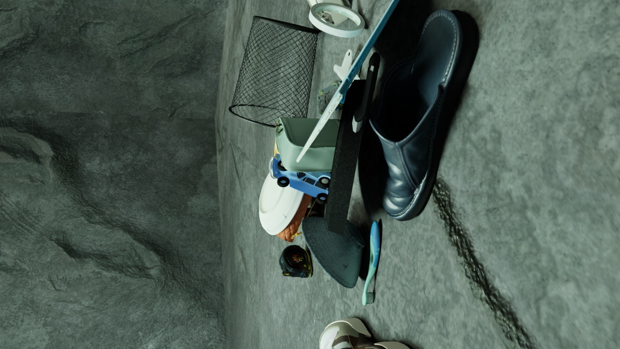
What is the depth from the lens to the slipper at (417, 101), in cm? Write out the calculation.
Opposite edges: (454, 10), (387, 214)
True size parallel to the image plane ≈ 25.9 cm
Size in the image = √((454 − 387)² + (214 − 10)²) = 215 px
Focal length ≈ 440 px
Distance from the camera = focal length × true size / size in the image = 440 × 25.9 / 215 = 53.0 cm
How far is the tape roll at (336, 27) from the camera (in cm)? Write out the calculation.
Opposite edges: (309, 11), (364, 28)
True size parallel to the image plane ≈ 9.4 cm
Size in the image = √((364 − 309)² + (28 − 11)²) = 58 px
Distance from the camera = focal length × true size / size in the image = 440 × 9.4 / 58 = 71.3 cm
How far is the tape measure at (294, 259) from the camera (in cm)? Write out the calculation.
Opposite edges: (279, 262), (312, 262)
True size parallel to the image plane ≈ 7.5 cm
Size in the image = 312 − 279 = 33 px
Distance from the camera = focal length × true size / size in the image = 440 × 7.5 / 33 = 100.0 cm
